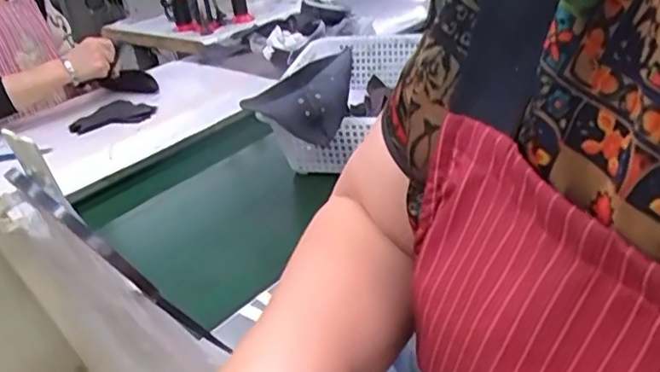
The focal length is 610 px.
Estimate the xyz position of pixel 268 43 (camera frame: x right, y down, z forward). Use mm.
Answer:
(-145, -334, 1428)

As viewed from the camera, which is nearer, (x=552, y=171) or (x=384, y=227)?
(x=552, y=171)

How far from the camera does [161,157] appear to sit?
1023 mm

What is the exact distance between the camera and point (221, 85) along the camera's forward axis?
1.274 meters

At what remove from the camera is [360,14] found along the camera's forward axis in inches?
59.68

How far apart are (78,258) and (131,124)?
0.853 metres

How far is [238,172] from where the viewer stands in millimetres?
1068

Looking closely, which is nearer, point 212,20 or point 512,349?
point 512,349

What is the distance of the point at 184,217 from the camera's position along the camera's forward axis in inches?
38.86

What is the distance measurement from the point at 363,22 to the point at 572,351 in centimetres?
135.1

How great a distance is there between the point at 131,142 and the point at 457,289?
0.934 meters

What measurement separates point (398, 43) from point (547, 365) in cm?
100.9

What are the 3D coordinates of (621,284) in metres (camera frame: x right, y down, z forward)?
(0.094, 0.032, 0.197)

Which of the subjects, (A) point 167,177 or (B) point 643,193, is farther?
(A) point 167,177

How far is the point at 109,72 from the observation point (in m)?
1.289

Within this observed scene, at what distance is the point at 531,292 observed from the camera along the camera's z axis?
22.1 centimetres

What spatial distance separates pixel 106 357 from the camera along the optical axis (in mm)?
381

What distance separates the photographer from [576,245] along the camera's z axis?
20.6 cm

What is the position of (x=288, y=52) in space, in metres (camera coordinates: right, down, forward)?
(-0.092, -0.297, 1.356)

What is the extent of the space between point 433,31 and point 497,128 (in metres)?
0.053

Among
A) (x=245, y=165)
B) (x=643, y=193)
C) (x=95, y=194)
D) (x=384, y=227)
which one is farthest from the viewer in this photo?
(x=245, y=165)

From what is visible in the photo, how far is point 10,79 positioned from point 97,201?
0.372 metres

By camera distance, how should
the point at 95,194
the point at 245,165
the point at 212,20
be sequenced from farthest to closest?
1. the point at 212,20
2. the point at 245,165
3. the point at 95,194
